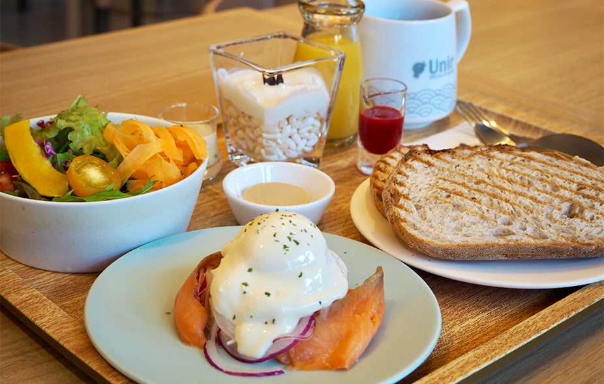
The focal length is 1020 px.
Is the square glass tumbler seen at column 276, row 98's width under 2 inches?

Nope

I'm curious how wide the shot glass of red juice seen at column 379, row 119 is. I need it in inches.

The shot glass of red juice seen at column 379, row 119: about 1.2 inches.

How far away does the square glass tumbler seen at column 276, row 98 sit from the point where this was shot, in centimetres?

About 66.5 centimetres from the camera.

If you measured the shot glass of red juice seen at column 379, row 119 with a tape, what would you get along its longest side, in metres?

I'd say 0.067 metres.

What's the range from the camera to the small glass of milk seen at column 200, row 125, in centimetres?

67.4 centimetres, roughly.

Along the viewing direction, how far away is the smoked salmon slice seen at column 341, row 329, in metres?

Somewhere near 0.513 metres.

